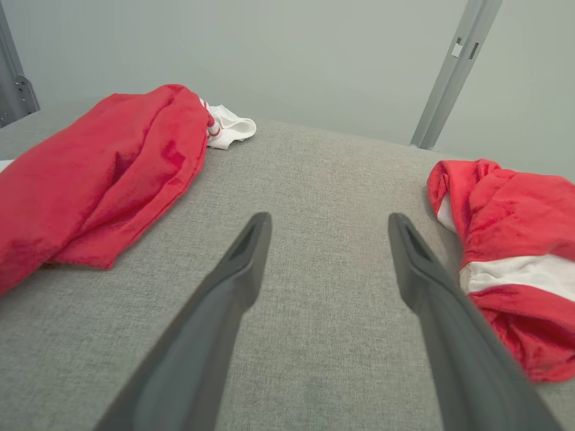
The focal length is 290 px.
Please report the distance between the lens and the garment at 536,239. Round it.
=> I'd say 18cm.
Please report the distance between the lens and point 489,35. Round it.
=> I'd say 58cm.
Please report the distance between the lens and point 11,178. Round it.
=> I'd say 19cm.
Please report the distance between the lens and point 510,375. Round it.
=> I'd say 5cm.
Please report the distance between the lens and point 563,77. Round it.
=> I'd say 61cm.
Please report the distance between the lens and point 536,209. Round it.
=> I'd say 20cm.
